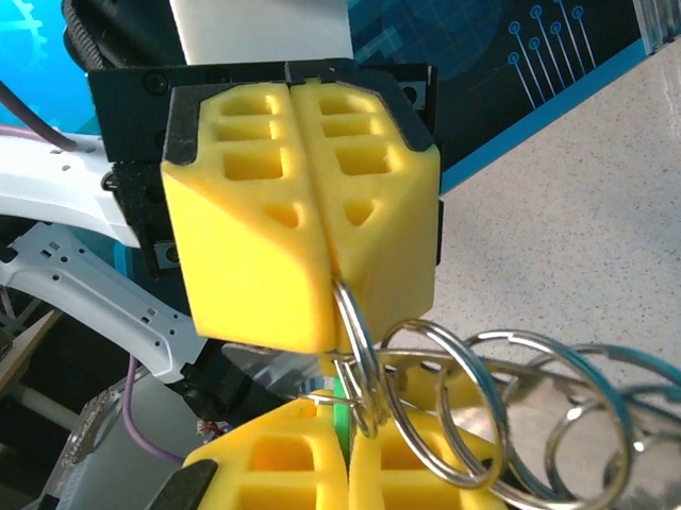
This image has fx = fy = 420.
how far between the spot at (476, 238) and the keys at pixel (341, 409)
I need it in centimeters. Around 50.5 cm, point to point.
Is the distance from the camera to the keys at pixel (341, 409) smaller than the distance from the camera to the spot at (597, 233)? yes
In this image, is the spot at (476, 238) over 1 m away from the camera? no
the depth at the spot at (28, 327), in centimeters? 205.7 cm, roughly.
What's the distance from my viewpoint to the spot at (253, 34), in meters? About 0.114 m.
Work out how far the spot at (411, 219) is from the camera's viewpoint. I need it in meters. Roughly 0.067 m.
